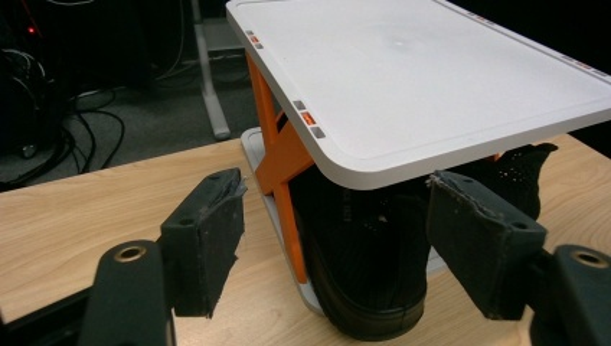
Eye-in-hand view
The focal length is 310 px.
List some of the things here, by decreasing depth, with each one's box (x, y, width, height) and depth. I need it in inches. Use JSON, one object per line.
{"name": "black shoe", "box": [448, 143, 110, 76], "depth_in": 9.6}
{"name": "black shoe", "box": [290, 167, 139, 173], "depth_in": 9.0}

